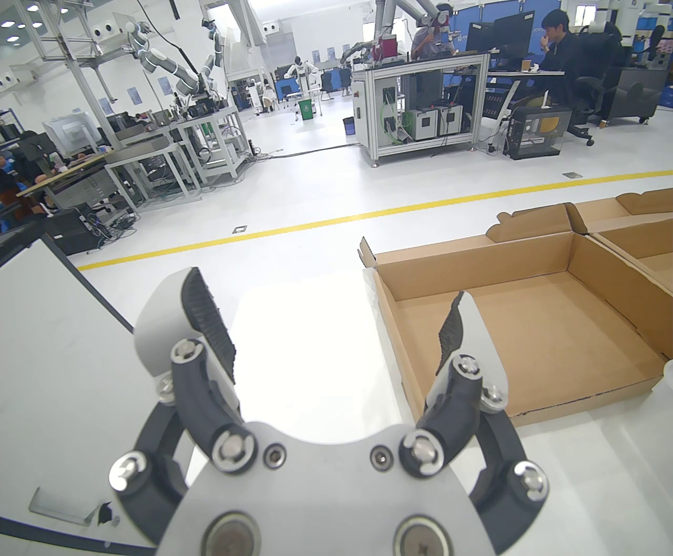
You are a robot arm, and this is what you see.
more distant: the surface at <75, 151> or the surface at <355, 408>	the surface at <75, 151>
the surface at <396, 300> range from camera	1.3 ft
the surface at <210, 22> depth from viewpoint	10.2 ft
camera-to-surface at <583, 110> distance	8.3 ft
